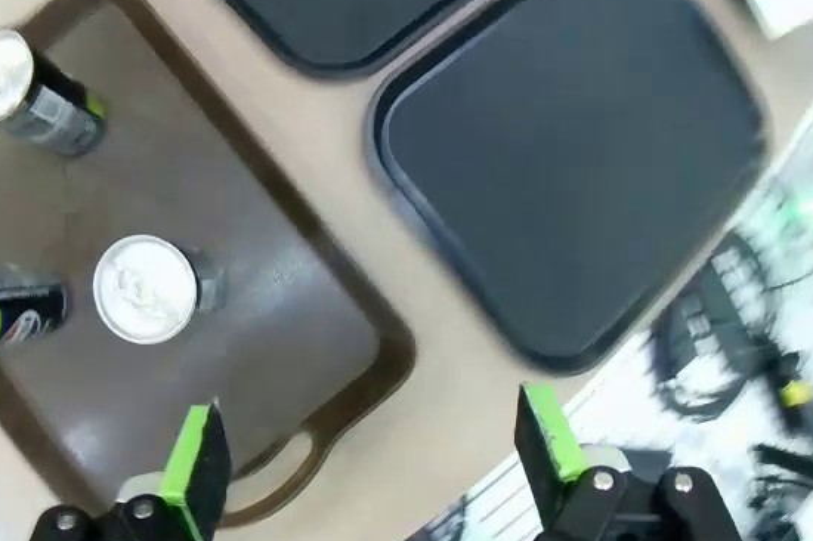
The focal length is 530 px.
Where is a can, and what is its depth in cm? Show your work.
Position in the image: (150, 290)
Edges: (147, 235), (147, 343)
Size in pixels = 343 - 235 = 108 px
True size ≈ 5.2 cm
Distance = focal length * true size / size in pixels = 530 * 5.2 / 108 = 25.5 cm
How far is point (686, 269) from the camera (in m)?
0.405
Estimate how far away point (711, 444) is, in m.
0.579
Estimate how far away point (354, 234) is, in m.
0.375
